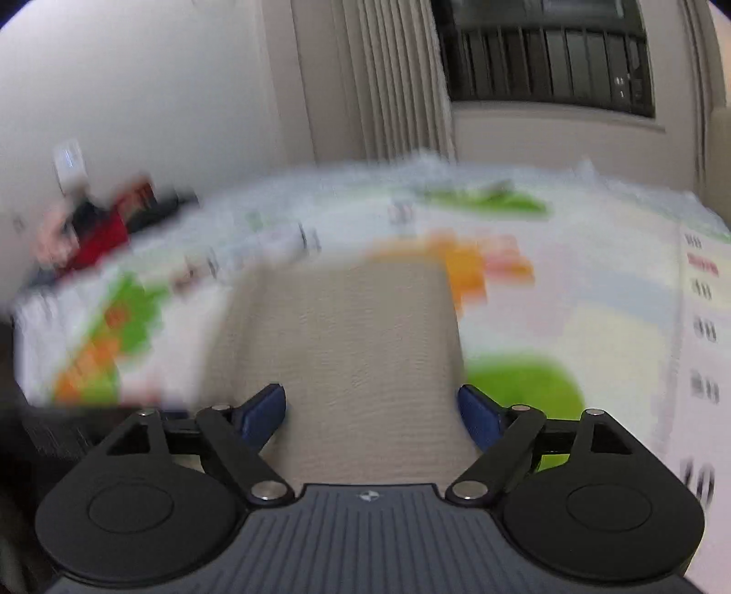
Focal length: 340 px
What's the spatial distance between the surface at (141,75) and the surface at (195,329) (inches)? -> About 62.1 in
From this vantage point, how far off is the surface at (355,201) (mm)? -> About 734 mm
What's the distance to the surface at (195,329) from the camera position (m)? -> About 0.340 m
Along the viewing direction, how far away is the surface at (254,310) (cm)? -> About 16.7 cm
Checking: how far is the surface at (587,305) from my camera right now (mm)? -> About 276 mm
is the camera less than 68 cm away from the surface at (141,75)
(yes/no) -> No
